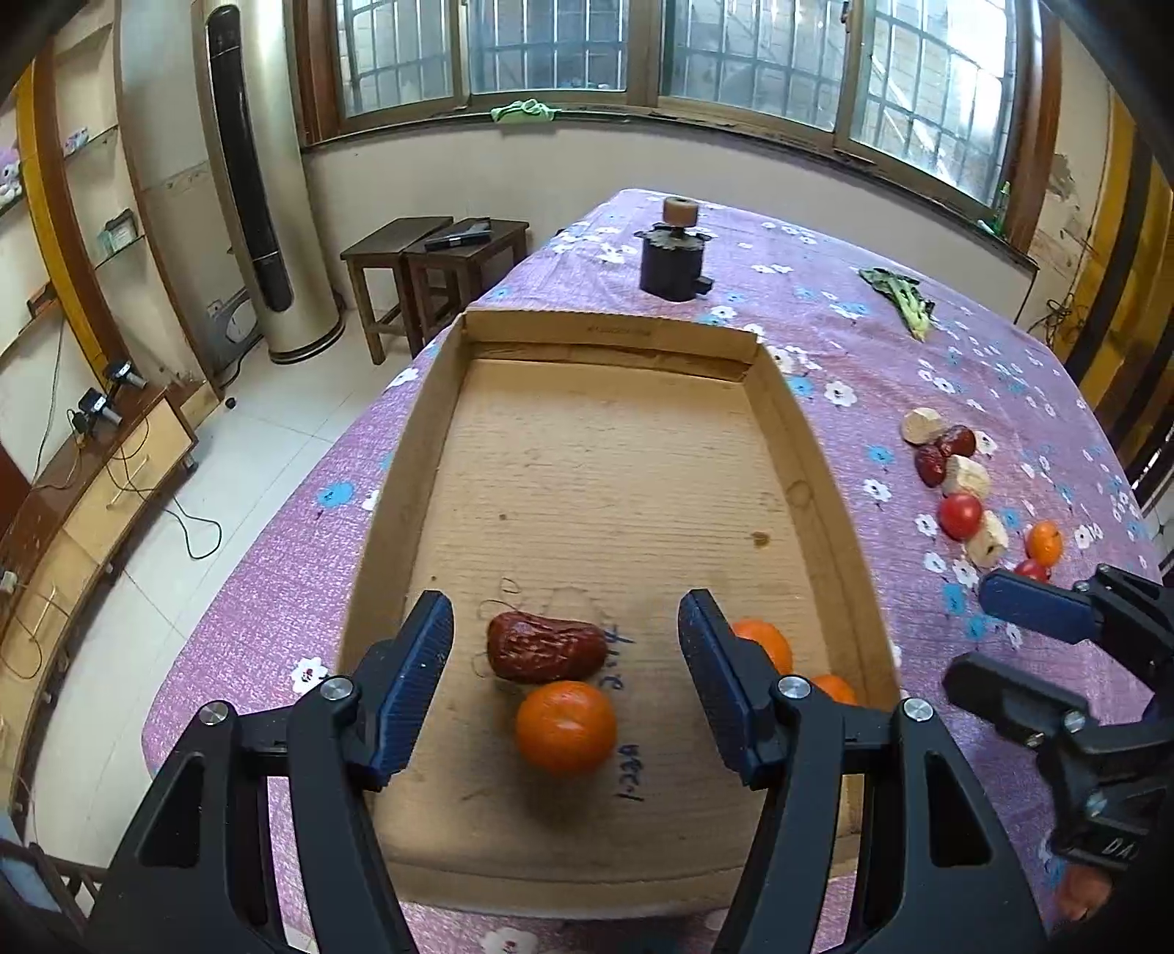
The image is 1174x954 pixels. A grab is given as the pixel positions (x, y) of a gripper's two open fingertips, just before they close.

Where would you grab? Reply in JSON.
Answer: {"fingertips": [[492, 706], [640, 757]]}

